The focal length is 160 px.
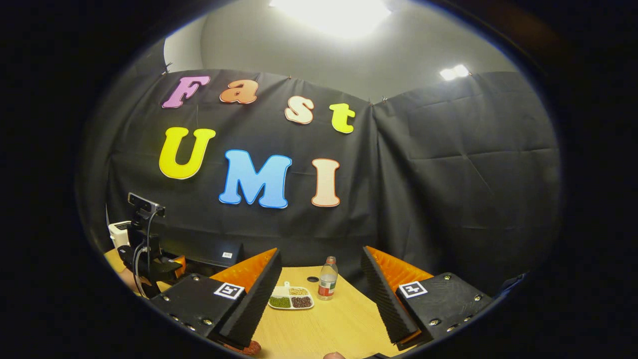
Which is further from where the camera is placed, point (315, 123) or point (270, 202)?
point (315, 123)

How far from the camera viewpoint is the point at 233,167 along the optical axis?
69.0 cm

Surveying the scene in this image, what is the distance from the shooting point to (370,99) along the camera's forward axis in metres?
1.309

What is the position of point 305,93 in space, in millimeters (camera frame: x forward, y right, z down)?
(933, -92, -647)

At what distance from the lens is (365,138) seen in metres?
1.065

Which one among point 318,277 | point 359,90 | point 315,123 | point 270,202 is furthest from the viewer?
point 359,90

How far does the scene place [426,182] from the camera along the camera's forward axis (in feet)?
2.496

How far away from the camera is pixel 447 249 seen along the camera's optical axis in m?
0.580

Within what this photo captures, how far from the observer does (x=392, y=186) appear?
91.0cm

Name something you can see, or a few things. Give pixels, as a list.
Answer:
- table [328,325]

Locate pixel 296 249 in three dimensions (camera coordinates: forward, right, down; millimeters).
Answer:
(738, -113, 400)

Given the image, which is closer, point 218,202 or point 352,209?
point 218,202

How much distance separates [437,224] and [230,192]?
3.513ft

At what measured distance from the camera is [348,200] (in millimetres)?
897

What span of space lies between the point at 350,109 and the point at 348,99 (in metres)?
0.121

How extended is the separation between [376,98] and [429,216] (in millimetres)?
1277

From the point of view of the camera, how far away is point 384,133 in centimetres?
105.5

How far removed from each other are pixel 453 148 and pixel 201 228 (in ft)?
4.586
